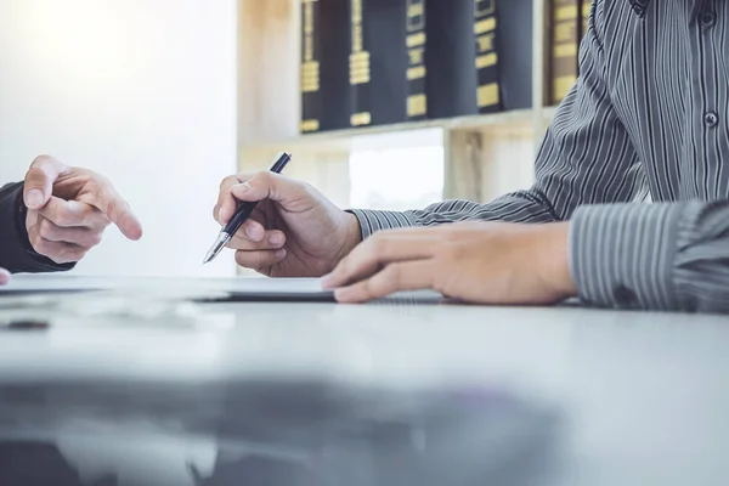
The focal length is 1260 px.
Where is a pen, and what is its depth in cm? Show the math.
Location: (242, 213)
Edges: (203, 264), (288, 153)
Span in the image = √((288 - 203)² + (264 - 153)²) = 140 px
True span ≈ 12.5 cm
Depth = focal length · true span / span in the image = 1260 · 12.5 / 140 = 112.5 cm
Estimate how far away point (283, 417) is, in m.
0.58
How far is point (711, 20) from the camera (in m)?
1.13
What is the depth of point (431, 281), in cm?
81.3
